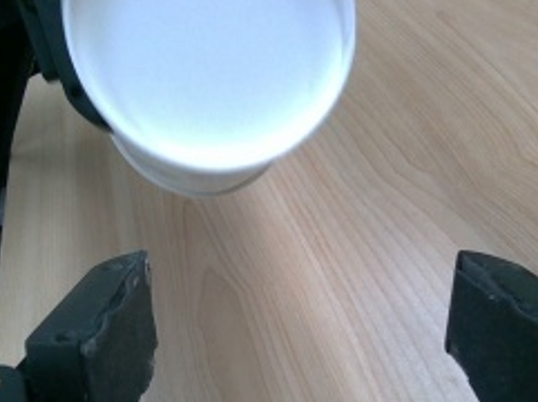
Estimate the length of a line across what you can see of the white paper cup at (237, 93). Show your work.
Real span: about 4.9 cm
Endpoints: (88, 93), (338, 93)
Apparent span = 338 - 88 = 250 px
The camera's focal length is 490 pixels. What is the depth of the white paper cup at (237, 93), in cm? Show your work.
Distance = focal length * real span / apparent span = 490 * 4.9 / 250 = 9.6 cm
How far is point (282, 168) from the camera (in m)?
0.297
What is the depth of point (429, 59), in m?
0.331
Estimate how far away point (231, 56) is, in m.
0.096
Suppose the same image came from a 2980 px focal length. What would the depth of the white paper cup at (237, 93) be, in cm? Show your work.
Distance = focal length * real span / apparent span = 2980 * 4.9 / 250 = 58.4 cm
